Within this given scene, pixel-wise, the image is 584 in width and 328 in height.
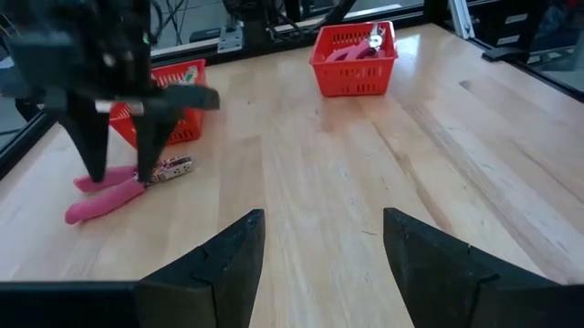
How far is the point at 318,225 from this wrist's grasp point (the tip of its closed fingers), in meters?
0.149

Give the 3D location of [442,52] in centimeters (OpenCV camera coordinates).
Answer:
(23.7, -18.6, 47.1)

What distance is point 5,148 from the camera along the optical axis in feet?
1.347

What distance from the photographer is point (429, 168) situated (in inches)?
11.30

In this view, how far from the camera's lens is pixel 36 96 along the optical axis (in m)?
0.248

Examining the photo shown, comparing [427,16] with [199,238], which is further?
[427,16]

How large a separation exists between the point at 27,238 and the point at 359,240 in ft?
1.064

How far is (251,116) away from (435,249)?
0.360 meters

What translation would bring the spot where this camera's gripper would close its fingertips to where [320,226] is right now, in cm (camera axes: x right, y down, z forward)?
(1.2, 3.1, 14.5)

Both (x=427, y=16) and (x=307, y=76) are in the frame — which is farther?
(x=427, y=16)

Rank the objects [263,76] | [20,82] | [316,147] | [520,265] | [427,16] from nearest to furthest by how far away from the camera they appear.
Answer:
[520,265]
[20,82]
[316,147]
[263,76]
[427,16]

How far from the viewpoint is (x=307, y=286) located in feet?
0.708

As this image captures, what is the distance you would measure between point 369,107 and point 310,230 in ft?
0.663

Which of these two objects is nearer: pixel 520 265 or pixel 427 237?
pixel 427 237

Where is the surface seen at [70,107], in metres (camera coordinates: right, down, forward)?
(-0.196, -0.053, 0.257)

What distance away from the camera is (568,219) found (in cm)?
22.5

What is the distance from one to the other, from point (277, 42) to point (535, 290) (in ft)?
1.918

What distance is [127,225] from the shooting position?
287 mm

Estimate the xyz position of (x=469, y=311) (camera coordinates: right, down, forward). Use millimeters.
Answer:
(37, 30, 61)

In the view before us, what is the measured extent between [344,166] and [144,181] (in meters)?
0.199

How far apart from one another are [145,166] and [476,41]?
0.528 meters

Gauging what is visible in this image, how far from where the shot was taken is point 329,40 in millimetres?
487

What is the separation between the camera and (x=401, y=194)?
26.8 centimetres

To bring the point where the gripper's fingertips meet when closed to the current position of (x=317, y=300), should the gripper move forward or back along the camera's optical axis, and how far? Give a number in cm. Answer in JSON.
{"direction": "forward", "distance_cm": 9.8}

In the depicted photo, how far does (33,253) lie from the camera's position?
0.906 feet

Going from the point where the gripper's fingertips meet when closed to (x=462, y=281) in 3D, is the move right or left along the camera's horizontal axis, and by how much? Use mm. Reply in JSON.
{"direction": "right", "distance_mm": 26}

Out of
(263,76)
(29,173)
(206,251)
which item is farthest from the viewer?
(263,76)
